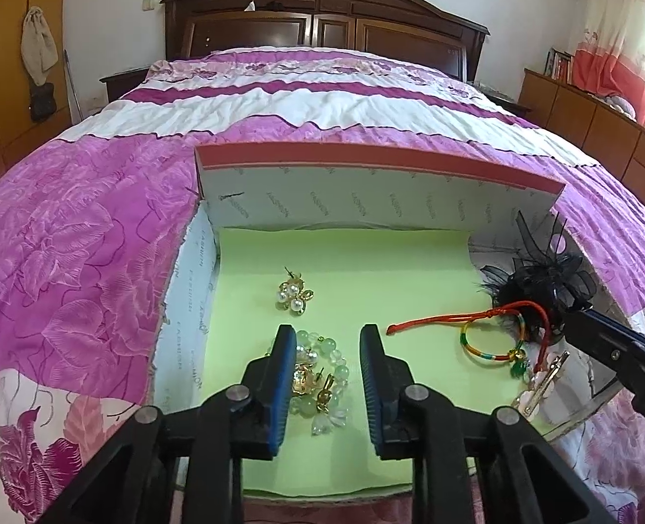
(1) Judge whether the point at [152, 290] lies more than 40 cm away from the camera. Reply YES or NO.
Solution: NO
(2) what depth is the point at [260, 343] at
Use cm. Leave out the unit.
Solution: 16.3
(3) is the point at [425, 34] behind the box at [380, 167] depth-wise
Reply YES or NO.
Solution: YES
